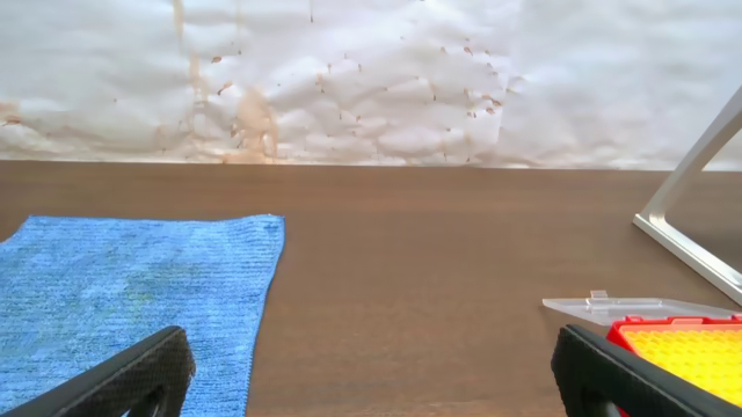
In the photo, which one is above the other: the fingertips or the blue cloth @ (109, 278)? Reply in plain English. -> The blue cloth @ (109, 278) appears above the fingertips in the photo.
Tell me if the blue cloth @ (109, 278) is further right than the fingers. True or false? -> false
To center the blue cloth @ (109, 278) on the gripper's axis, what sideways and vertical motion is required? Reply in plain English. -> The in-plane displacement from the gripper axis to the blue cloth @ (109, 278) amounts to 25.7 cm to the left and 14.5 cm down.
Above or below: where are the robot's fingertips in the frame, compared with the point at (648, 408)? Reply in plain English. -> The robot's fingertips appear above the point at (648, 408) in the frame.
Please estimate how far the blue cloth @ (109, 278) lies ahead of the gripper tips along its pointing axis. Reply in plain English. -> Ignoring sideways offset, the blue cloth @ (109, 278) is ahead of the fingertips along the tool axis by 20.3 cm.
